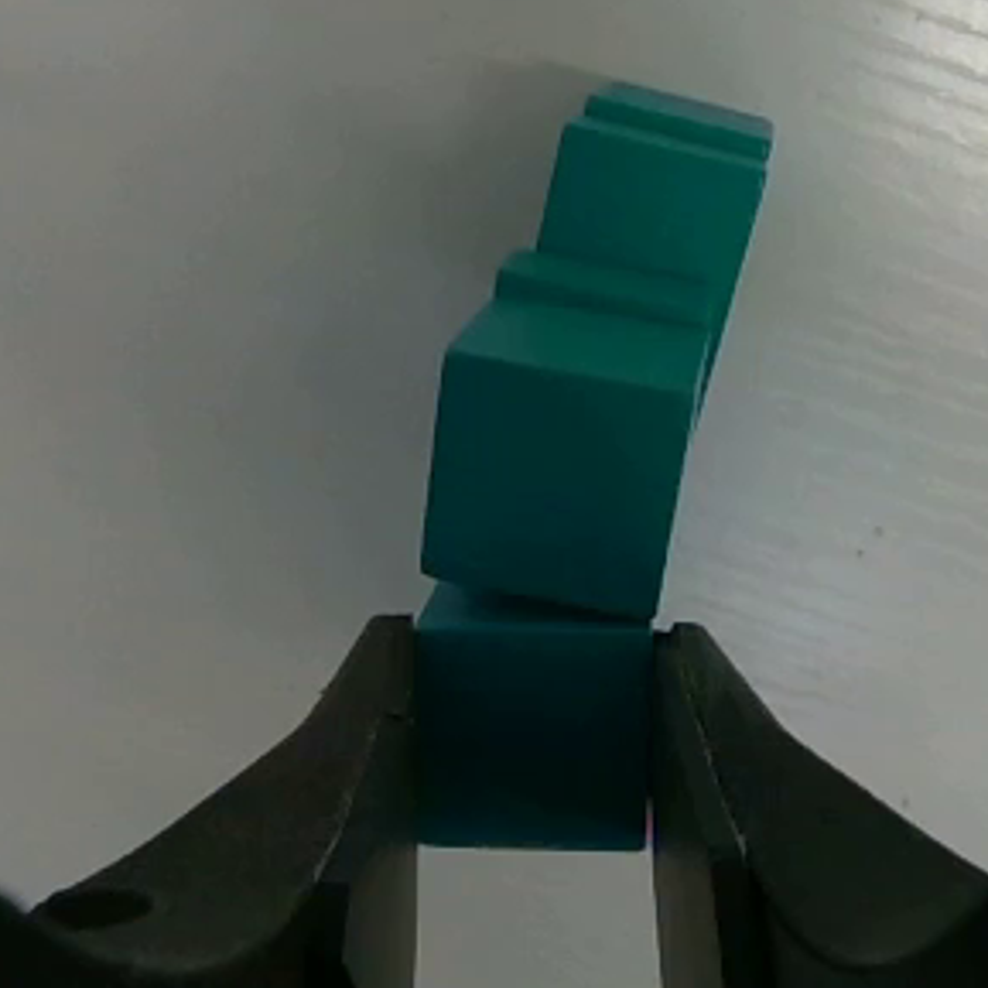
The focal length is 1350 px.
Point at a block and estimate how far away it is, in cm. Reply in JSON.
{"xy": [531, 695], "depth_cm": 13.5}
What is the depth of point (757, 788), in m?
0.10
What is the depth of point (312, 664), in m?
0.23
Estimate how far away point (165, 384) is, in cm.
22.0
